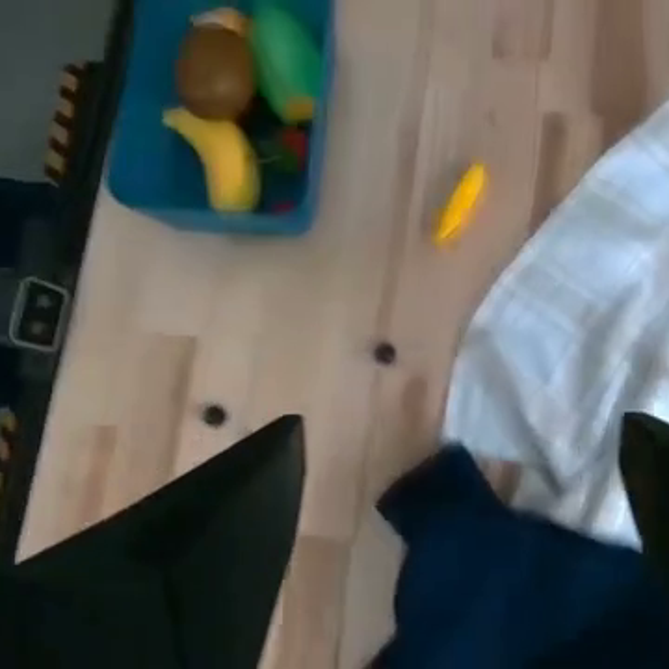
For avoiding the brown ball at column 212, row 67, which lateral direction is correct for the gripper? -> right
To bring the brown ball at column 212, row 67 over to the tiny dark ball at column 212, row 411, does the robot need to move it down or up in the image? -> down
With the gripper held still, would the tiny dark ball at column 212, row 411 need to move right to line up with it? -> Yes.
